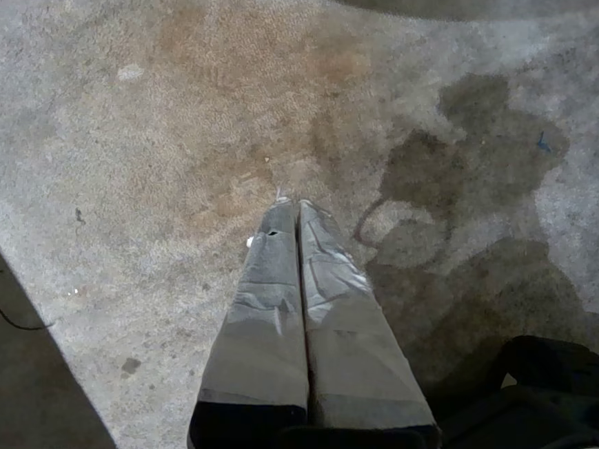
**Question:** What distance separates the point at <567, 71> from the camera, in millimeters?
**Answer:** Close to 515 mm.

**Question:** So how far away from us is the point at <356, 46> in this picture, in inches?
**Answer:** Somewhere near 19.2 in.

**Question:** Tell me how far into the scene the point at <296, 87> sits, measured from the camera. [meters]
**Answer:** 0.489 m or so.

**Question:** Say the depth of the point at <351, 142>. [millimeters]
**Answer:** Somewhere near 503 mm.

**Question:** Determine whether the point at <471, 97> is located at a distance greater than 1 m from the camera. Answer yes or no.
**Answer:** no

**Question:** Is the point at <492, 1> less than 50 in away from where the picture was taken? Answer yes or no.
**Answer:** yes

